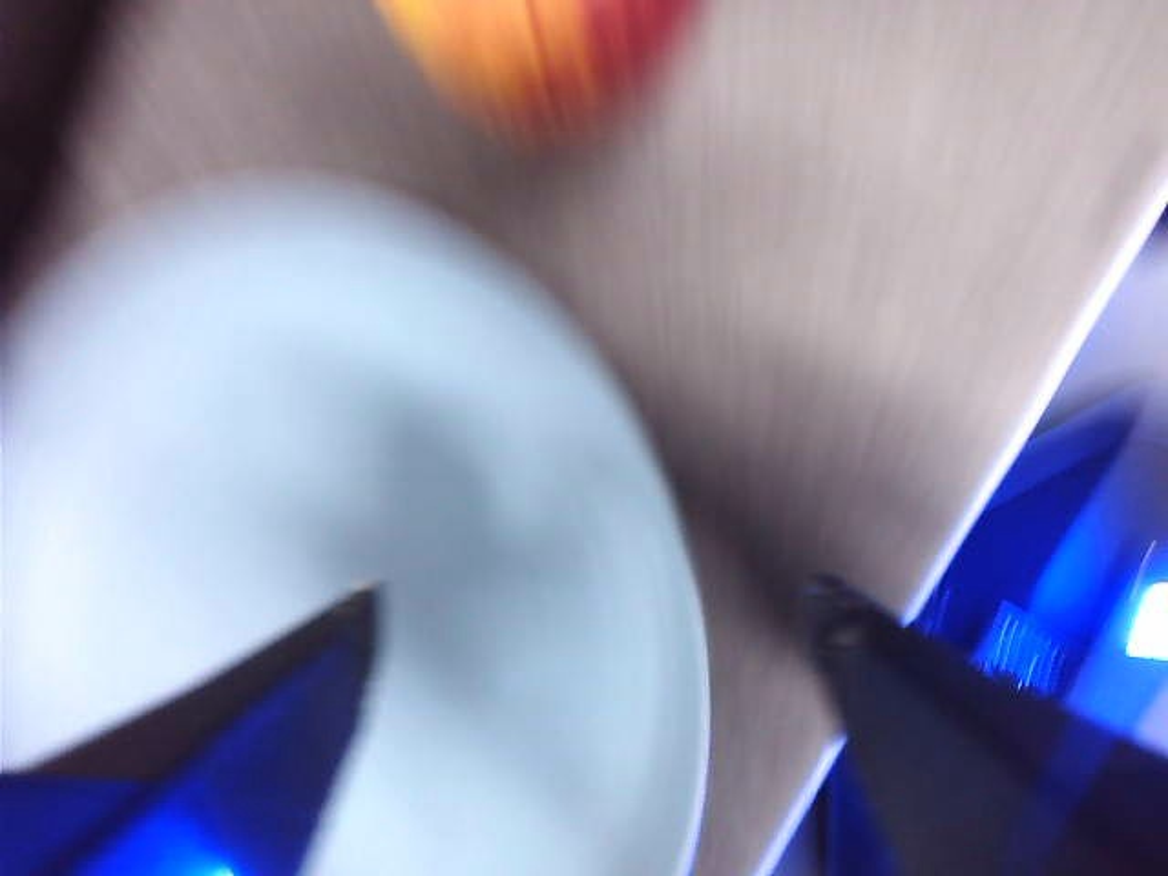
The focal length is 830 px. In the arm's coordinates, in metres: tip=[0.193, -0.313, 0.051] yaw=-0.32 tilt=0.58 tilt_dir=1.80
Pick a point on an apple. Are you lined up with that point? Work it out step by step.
Apple: at (531, 55)
Spot straight below the gripper: (666, 591)
Offset right in the image ≈ -0.017 m
Offset up in the image ≈ 0.104 m
Image right, in the arm's axes = (cos(yaw), sin(yaw)) = (cos(-0.32), sin(-0.32)) = (0.949, -0.315)
Image up, in the arm's axes = (-sin(yaw), cos(yaw)) = (0.315, 0.949)
Move = offset right · image right + offset up · image up = -0.017 · (0.949, -0.315) + 0.104 · (0.315, 0.949) = (0.017, 0.104) m
Goal = tip + move = (0.193, -0.313) + (0.017, 0.104) = (0.210, -0.209) m
Distance to move = √(0.017² + 0.104²) = 0.105 m
Lined up (within 0.02 m)? 0.105 ≥ 0.02, so no
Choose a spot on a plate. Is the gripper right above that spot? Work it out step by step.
Plate: at (276, 475)
Spot straight below the gripper: (666, 591)
Offset right in the image ≈ -0.101 m
Offset up in the image ≈ 0.028 m
Image right, in the arm's axes = (cos(yaw), sin(yaw)) = (cos(-0.32), sin(-0.32)) = (0.949, -0.315)
Image up, in the arm's axes = (-sin(yaw), cos(yaw)) = (0.315, 0.949)
Move = offset right · image right + offset up · image up = -0.101 · (0.949, -0.315) + 0.028 · (0.315, 0.949) = (-0.087, 0.058) m
Goal = tip + move = (0.193, -0.313) + (-0.087, 0.058) = (0.106, -0.255) m
Distance to move = √((-0.087)² + 0.058²) = 0.105 m
Lined up (within 0.02 m)? 0.105 ≥ 0.02, so no
